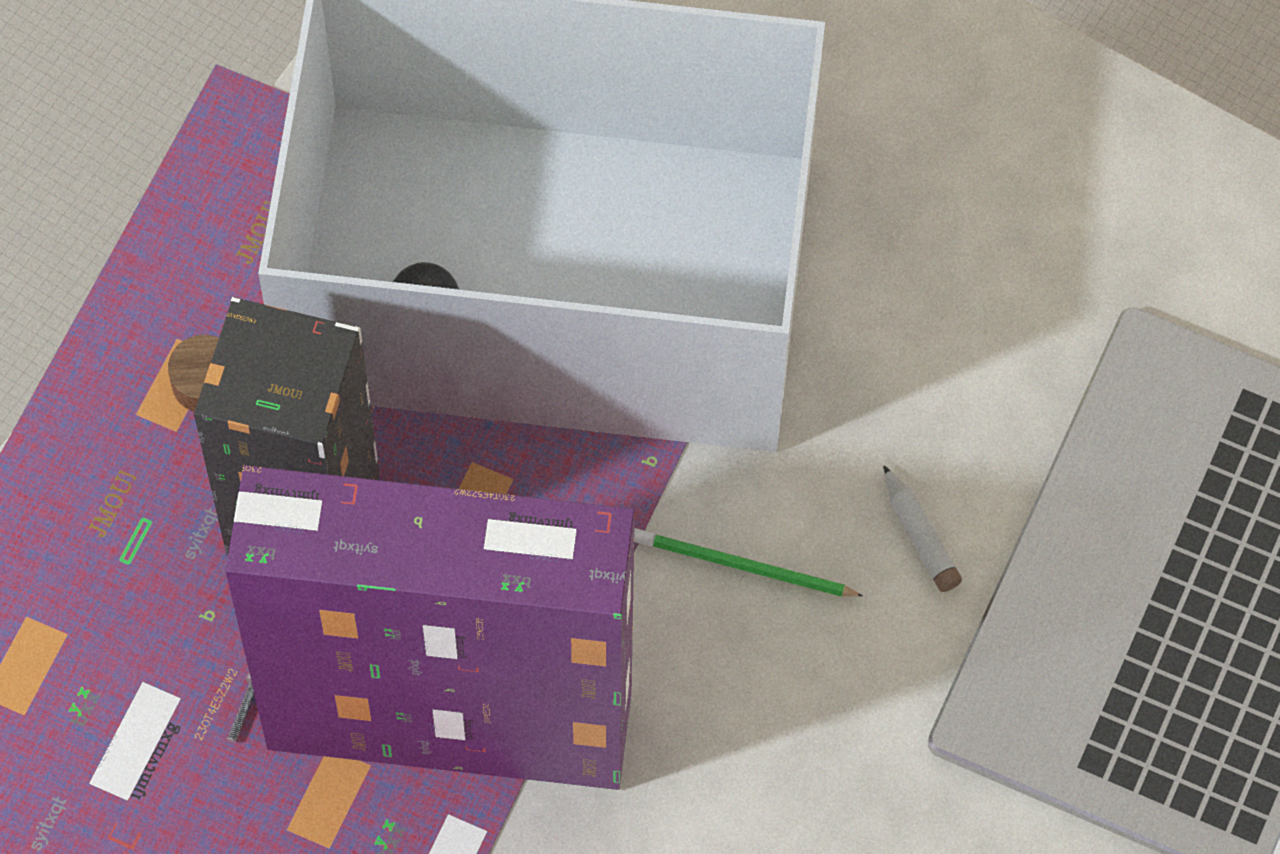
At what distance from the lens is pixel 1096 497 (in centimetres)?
243.0

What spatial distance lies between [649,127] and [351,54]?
0.619 ft

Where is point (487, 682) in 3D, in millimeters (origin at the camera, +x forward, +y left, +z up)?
(2221, 83, -138)

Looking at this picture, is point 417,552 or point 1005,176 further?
point 1005,176

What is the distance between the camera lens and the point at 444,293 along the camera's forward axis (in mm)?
2302

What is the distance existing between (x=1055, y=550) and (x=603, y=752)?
30.8cm

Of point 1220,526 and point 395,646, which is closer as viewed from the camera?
point 395,646

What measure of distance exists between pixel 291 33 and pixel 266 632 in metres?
1.42

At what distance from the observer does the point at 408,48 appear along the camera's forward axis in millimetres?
2456

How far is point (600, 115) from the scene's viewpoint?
2.50m

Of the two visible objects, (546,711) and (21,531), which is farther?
(21,531)

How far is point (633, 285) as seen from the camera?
2.49 m

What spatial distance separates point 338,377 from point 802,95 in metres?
0.38

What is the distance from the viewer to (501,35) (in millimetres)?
2427

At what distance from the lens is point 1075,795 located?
235.6cm

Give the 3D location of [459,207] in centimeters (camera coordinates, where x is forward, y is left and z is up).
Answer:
(251.0, 11.1, 13.4)

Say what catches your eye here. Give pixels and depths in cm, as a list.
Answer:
- pencil [743, 564]: 241.3 cm

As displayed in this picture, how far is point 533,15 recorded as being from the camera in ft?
7.87
